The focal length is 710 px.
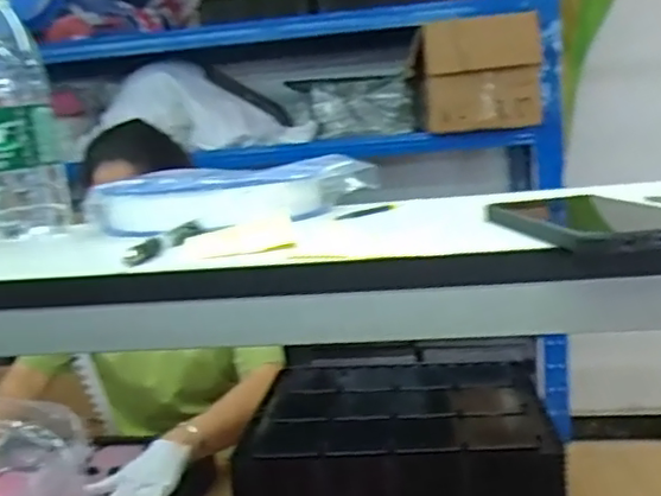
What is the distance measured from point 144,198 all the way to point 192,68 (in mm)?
1651

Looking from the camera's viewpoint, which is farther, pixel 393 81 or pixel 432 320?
pixel 393 81

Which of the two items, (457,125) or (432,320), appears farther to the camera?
(457,125)

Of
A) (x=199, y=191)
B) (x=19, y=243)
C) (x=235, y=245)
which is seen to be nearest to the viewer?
(x=235, y=245)

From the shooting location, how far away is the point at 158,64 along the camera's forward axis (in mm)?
2112

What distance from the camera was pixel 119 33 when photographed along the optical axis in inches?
81.35

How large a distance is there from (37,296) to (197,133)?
1.794 m

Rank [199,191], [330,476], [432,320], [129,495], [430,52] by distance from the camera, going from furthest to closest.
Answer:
[430,52] > [129,495] > [330,476] > [199,191] > [432,320]

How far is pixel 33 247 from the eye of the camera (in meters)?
0.615

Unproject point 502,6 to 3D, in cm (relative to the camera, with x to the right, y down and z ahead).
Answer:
(47.5, -66.7, 198.5)

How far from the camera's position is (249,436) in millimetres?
914

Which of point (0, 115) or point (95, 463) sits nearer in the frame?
point (0, 115)

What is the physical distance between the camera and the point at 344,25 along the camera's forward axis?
205.9 cm

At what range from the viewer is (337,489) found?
2.633 ft

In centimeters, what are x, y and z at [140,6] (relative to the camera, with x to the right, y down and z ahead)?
(-58.6, -74.5, 218.3)

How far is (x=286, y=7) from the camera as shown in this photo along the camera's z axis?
2.061 metres

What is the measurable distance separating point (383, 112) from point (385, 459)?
156.5cm

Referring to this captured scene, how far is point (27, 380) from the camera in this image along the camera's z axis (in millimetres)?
1233

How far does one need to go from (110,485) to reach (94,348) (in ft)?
2.015

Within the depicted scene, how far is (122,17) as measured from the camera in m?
2.088

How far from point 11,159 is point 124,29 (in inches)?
61.72

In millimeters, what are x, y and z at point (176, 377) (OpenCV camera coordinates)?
(-272, 229, 1249)

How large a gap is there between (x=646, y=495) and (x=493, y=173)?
5.707 ft
